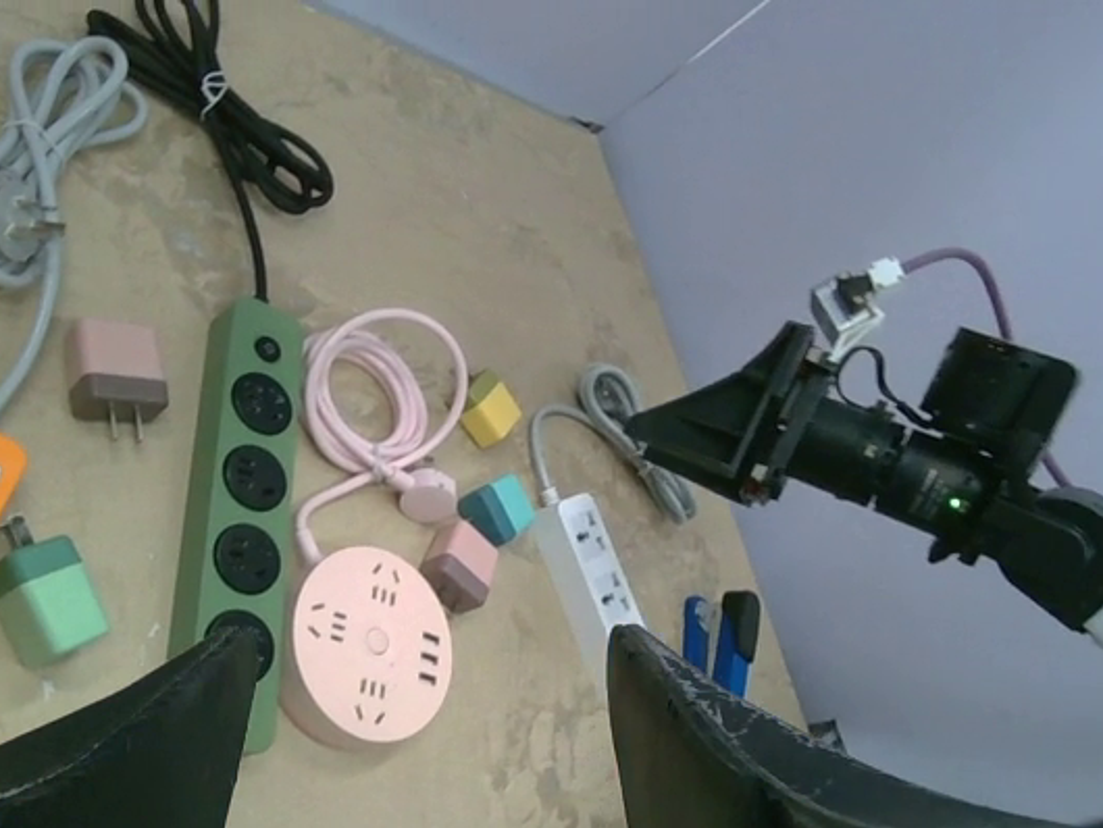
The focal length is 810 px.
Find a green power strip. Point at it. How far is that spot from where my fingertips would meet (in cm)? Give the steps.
Where the fingertips would meet: pixel (429, 642), depth ~ 14.8 cm
Green power strip: pixel (236, 556), depth ~ 39.8 cm
Ahead = object depth - fingertip depth = 39.8 - 14.8 = 25.0 cm
Right of the fingertips ~ -10.9 cm
Down from the fingertips ~ 0.0 cm
Total distance = sqrt(ahead**2 + right**2 + down**2) = sqrt(25.0**2 + (-10.9)**2 + 0.0**2) = 27.3 cm
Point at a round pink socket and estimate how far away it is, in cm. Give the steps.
Location: (369, 677)
Edge pixels: (355, 744), (387, 551)
Size in the image = sqrt((387 - 355)**2 + (744 - 551)**2) = 196 px
Actual size ~ 10.9 cm
Distance from the camera = focal length * actual size / size in the image = 810 * 10.9 / 196 = 45.0 cm
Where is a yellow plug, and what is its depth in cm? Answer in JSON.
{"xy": [490, 417], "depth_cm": 58.2}
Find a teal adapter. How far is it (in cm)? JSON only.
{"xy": [40, 587], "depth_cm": 31.8}
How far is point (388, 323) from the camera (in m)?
0.575
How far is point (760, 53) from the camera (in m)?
0.849
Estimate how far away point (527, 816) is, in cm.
51.8
